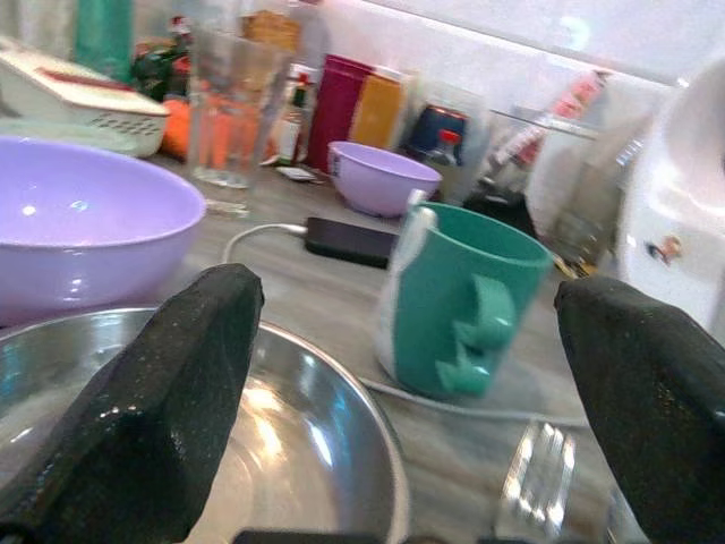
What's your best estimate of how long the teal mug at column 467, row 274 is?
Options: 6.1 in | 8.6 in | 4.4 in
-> 4.4 in
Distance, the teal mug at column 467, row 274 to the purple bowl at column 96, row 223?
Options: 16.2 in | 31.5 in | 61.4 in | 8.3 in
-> 8.3 in
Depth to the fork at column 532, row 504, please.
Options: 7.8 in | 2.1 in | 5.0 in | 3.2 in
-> 7.8 in
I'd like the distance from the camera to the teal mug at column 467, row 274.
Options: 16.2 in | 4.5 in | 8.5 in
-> 8.5 in
